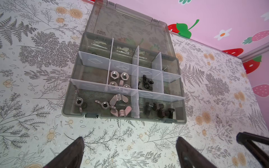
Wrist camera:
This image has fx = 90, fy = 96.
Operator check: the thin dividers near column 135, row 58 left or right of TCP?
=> right
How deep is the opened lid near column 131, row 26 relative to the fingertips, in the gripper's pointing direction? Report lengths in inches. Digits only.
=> 14.5
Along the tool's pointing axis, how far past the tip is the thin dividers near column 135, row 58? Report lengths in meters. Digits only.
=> 0.226
